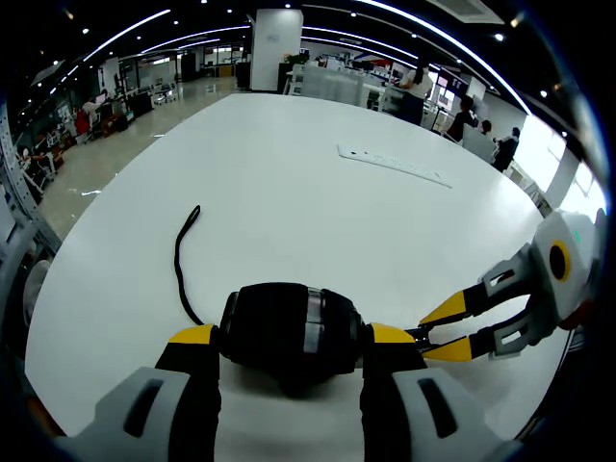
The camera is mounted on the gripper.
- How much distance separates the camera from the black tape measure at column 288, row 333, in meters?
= 0.079
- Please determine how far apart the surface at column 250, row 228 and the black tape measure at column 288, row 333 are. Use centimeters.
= 16.1
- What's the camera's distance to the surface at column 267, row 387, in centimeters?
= 12.1
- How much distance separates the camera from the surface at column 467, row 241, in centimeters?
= 26.2
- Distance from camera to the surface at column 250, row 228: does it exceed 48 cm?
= no
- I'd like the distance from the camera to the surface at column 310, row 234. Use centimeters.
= 22.8
